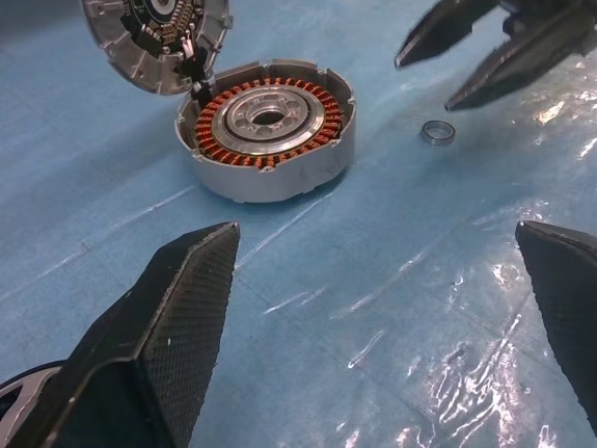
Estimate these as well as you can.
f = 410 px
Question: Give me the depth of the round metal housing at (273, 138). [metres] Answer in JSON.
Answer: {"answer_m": 0.204}

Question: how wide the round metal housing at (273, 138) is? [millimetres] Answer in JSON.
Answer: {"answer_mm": 86}

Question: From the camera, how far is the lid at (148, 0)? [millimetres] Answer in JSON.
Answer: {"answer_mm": 196}

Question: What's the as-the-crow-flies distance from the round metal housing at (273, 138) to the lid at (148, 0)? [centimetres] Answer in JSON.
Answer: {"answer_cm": 8.9}

